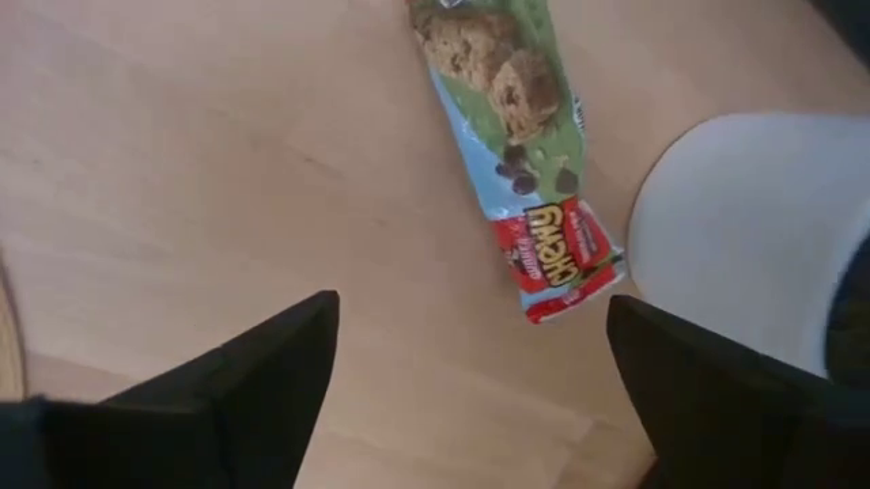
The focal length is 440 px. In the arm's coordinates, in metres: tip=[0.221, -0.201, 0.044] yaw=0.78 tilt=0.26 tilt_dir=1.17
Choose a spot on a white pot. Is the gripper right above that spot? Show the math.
White pot: at (736, 258)
Spot straight below the gripper: (427, 255)
Error right in the picture ~ 0.094 m
Error up in the picture ~ 0.004 m
Picture right, in the arm's axes = (cos(yaw), sin(yaw)) = (cos(0.78), sin(0.78)) = (0.711, 0.703)
Picture up, in the arm's axes = (-sin(yaw), cos(yaw)) = (-0.703, 0.711)
Move = error right * picture right + error up * picture up = 0.094 * (0.711, 0.703) + 0.004 * (-0.703, 0.711) = (0.064, 0.069) m
Goal = tip + move = (0.221, -0.201) + (0.064, 0.069) = (0.285, -0.132) m
Length of the move = sqrt(0.064**2 + 0.069**2) = 0.094 m
Lined up (within 0.02 m)? 0.094 >= 0.02, so no
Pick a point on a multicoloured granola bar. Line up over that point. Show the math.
Multicoloured granola bar: at (524, 177)
Spot straight below the gripper: (427, 255)
Error right in the picture ~ 0.027 m
Error up in the picture ~ 0.030 m
Picture right, in the arm's axes = (cos(yaw), sin(yaw)) = (cos(0.78), sin(0.78)) = (0.711, 0.703)
Picture up, in the arm's axes = (-sin(yaw), cos(yaw)) = (-0.703, 0.711)
Move = error right * picture right + error up * picture up = 0.027 * (0.711, 0.703) + 0.030 * (-0.703, 0.711) = (-0.002, 0.040) m
Goal = tip + move = (0.221, -0.201) + (-0.002, 0.040) = (0.219, -0.161) m
Length of the move = sqrt((-0.002)**2 + 0.040**2) = 0.040 m
Lined up before moving (within 0.02 m)? 0.040 >= 0.02, so no
